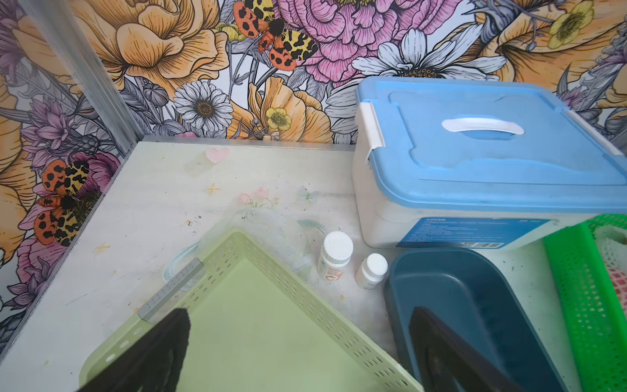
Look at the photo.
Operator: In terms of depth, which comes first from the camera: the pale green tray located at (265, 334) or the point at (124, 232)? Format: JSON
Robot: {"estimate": "pale green tray located at (265, 334)"}
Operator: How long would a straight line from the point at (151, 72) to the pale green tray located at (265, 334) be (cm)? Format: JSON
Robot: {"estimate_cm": 49.1}
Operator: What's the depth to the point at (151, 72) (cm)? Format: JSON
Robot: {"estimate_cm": 43.2}
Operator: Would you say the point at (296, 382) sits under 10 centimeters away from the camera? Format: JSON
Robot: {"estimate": false}
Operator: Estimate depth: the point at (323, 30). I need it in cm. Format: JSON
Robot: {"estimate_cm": 40.0}
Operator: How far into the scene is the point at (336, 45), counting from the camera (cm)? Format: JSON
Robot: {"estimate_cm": 41.9}
